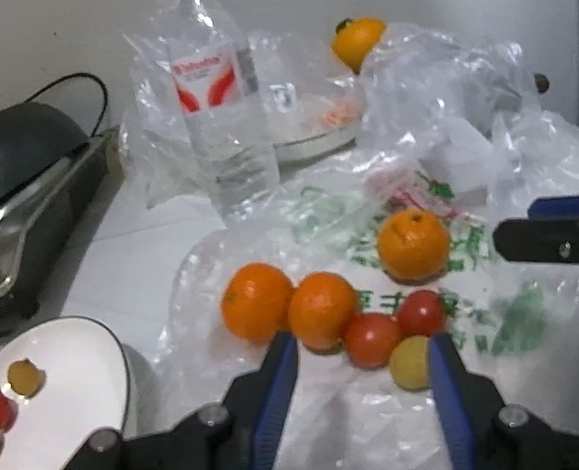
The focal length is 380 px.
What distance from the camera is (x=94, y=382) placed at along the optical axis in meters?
0.206

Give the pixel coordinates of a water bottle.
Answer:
[222,96]

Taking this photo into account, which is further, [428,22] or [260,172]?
[428,22]

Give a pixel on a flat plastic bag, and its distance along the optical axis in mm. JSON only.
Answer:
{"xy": [375, 426], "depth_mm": 152}

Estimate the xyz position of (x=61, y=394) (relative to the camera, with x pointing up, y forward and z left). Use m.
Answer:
(-0.101, 0.205, 0.158)

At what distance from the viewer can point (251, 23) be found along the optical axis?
0.564 meters

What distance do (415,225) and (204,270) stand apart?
0.402 feet

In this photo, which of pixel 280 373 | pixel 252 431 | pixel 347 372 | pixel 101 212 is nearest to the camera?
pixel 252 431

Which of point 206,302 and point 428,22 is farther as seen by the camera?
point 428,22

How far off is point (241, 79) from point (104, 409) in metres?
0.246

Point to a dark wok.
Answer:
[2,158]

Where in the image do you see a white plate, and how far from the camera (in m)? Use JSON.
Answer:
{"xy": [70, 357], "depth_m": 0.221}

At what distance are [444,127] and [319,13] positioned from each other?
446mm

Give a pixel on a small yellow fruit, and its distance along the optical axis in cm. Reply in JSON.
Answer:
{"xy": [410, 364], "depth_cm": 15.6}

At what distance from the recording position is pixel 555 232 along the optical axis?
0.375ft

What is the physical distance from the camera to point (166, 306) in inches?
10.63

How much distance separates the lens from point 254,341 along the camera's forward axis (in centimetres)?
20.1

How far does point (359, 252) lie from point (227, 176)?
5.10 inches

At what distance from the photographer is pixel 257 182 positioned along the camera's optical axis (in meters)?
0.325

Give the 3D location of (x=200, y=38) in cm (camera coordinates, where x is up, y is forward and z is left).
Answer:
(14.8, 25.9, 7.3)

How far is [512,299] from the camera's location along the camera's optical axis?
187 mm

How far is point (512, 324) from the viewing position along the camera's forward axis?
173 mm
